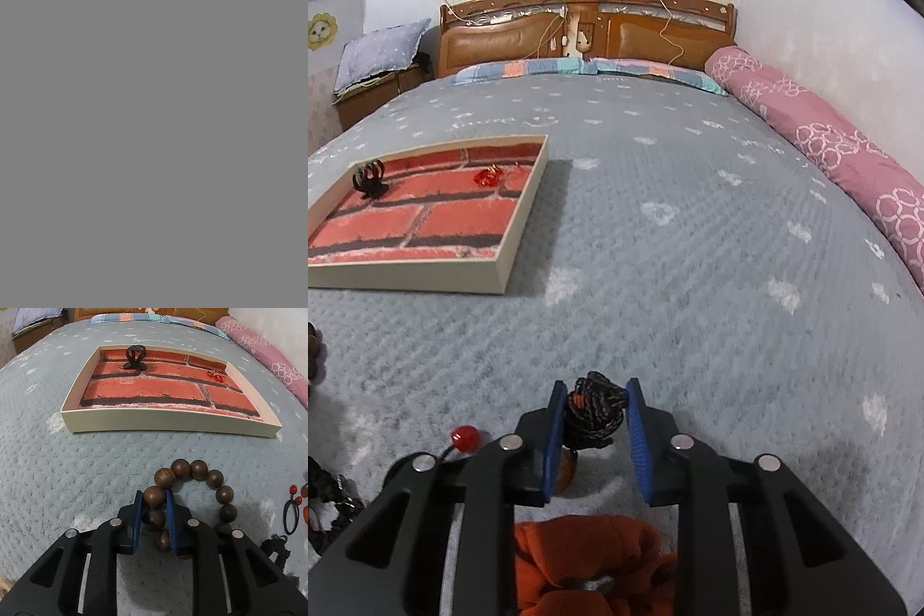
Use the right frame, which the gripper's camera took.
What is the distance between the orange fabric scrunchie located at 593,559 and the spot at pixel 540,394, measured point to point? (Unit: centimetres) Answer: 9.7
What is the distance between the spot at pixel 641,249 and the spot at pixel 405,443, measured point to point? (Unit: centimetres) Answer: 22.6
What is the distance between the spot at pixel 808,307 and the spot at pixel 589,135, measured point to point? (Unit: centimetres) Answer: 40.8
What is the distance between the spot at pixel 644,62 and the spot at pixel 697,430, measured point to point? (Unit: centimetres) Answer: 162.8
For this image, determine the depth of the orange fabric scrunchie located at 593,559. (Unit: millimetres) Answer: 83
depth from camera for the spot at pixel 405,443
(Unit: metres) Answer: 0.126
